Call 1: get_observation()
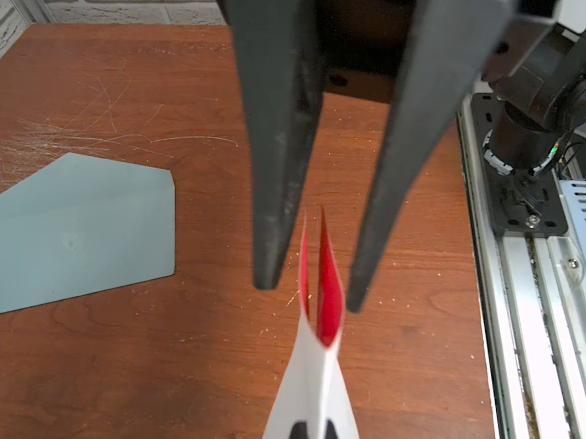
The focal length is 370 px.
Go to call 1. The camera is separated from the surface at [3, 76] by 0.606 m.
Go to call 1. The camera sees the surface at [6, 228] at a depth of 0.439 m.
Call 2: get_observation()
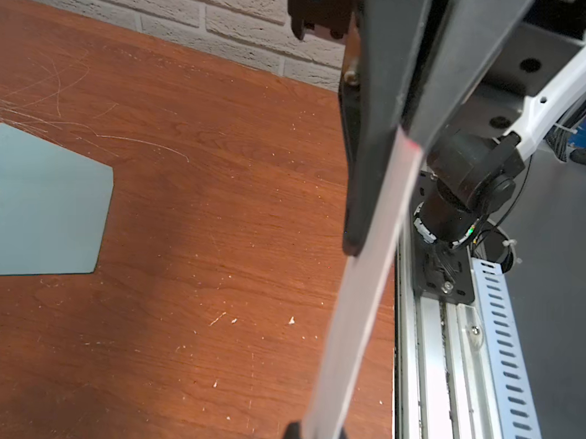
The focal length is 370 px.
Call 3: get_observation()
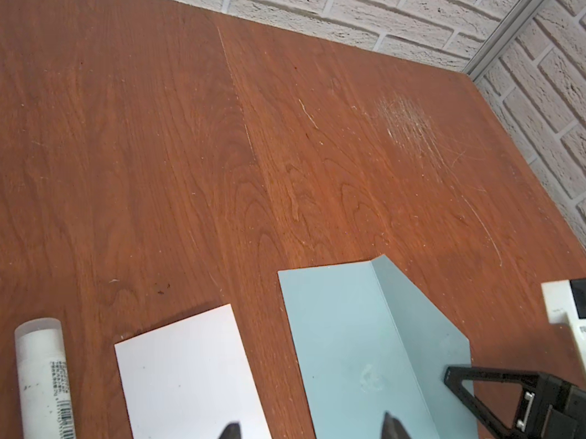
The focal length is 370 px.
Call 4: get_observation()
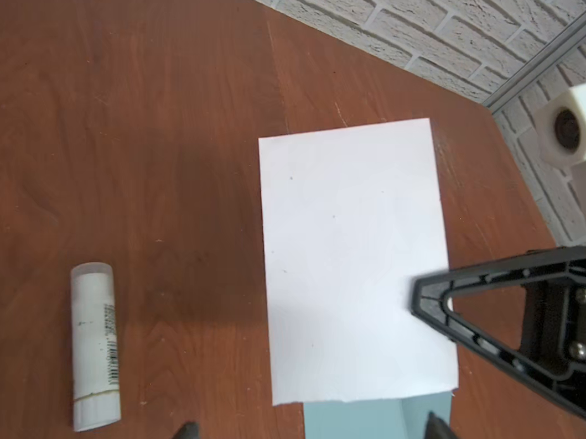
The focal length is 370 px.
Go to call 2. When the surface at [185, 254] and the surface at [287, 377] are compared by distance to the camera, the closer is the surface at [287, 377].
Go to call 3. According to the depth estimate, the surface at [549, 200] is 0.677 m from the camera.
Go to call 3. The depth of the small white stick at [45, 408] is 0.231 m.
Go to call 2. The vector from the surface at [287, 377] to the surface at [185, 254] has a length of 0.157 m.
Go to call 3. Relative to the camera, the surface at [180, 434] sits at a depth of 0.265 m.
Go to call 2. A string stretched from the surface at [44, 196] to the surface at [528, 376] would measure 0.535 m.
